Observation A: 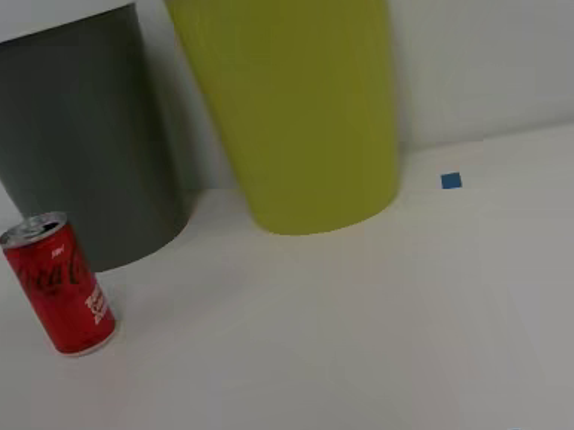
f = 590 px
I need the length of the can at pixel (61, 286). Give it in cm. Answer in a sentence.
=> It's 11.1 cm long.
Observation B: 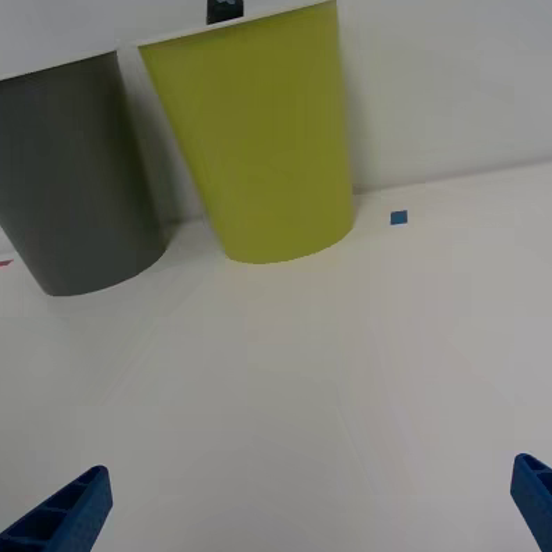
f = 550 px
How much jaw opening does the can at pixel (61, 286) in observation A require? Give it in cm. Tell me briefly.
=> Close to 5.0 cm.
